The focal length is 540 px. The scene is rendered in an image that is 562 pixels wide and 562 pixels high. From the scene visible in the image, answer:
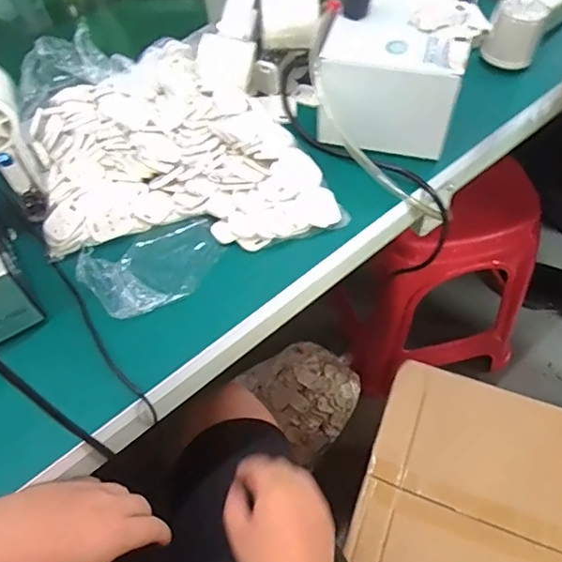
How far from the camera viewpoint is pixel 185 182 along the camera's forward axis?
1.781 ft

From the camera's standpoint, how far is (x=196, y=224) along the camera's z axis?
527 mm

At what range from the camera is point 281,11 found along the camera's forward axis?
0.569 meters

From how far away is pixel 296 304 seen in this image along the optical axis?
0.513 metres

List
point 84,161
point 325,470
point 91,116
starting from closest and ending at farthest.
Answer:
1. point 84,161
2. point 91,116
3. point 325,470

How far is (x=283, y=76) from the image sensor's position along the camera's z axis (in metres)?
0.564

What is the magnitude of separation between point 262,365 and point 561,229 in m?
0.698

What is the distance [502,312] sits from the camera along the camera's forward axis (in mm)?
1034

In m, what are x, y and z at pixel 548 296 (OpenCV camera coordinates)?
(0.613, 0.037, 1.252)

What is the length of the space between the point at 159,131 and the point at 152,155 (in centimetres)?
2.9

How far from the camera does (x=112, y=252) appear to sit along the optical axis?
0.516m

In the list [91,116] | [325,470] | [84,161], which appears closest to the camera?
[84,161]

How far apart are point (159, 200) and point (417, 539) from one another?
514mm

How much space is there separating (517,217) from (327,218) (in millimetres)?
483

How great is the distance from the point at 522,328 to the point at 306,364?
1.660 feet

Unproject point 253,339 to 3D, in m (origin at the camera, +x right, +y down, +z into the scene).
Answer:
(-0.026, 0.055, 0.501)

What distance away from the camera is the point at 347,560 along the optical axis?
2.110 ft

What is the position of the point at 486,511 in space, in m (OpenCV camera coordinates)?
(0.254, 0.286, 0.668)

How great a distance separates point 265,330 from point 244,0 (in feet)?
1.275

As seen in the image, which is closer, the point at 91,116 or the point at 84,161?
the point at 84,161

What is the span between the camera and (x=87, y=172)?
0.515 m

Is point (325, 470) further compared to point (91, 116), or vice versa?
point (325, 470)

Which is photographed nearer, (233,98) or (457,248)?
(233,98)
